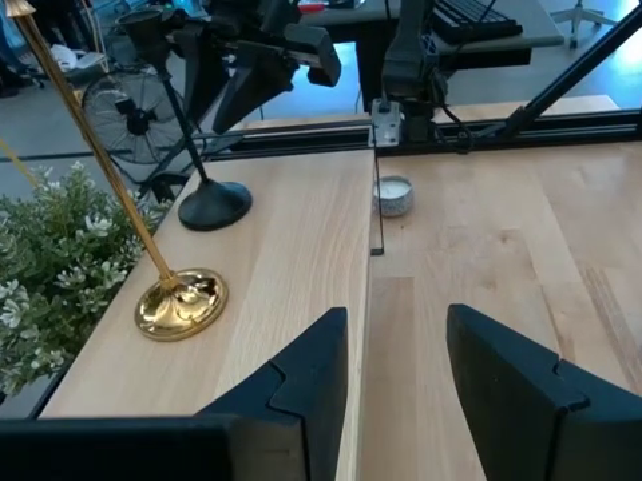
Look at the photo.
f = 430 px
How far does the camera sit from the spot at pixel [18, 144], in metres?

3.207

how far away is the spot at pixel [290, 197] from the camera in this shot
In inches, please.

16.2

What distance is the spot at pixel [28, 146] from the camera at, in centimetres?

315.7

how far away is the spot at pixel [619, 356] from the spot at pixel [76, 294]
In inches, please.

18.6

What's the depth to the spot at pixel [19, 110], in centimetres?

376.3

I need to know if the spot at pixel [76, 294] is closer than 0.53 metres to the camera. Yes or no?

yes

